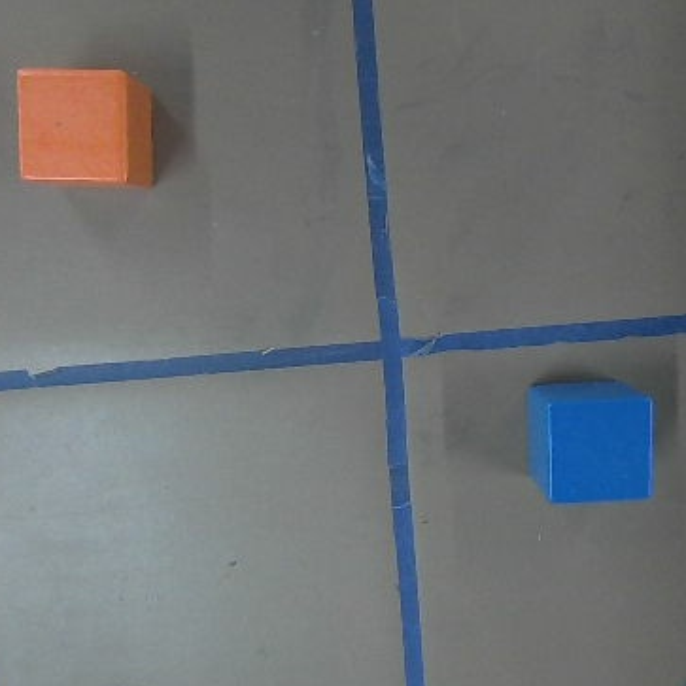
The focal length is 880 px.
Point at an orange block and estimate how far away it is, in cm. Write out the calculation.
Position in the image: (82, 120)
Edges: (20, 125), (152, 129)
Span in pixels = √((152 − 20)² + (129 − 125)²) = 132 px
Actual span ≈ 6.1 cm
Depth = focal length × actual span / span in pixels = 880 × 6.1 / 132 = 40.7 cm
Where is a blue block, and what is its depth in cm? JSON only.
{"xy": [590, 428], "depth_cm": 40.8}
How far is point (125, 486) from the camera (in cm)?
47.2
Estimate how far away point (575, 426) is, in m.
0.409
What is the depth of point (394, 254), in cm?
44.8
